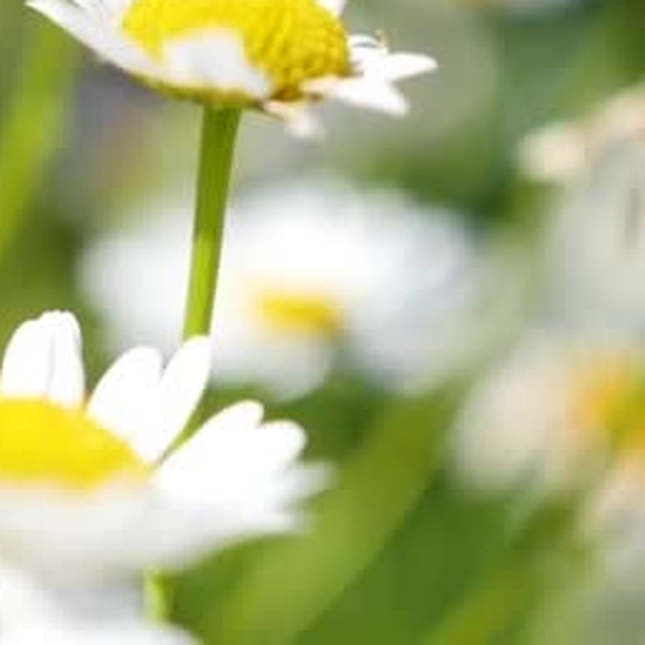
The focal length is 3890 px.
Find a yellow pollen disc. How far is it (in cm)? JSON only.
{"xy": [31, 442], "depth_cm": 20.1}
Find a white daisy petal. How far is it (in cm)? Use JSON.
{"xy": [174, 400], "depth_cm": 21.5}
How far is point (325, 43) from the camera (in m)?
0.240
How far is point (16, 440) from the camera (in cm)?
20.0
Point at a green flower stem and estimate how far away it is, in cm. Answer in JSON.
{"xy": [204, 264], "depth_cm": 22.5}
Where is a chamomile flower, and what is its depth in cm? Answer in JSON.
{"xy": [79, 450], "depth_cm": 20.3}
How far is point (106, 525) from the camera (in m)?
0.182
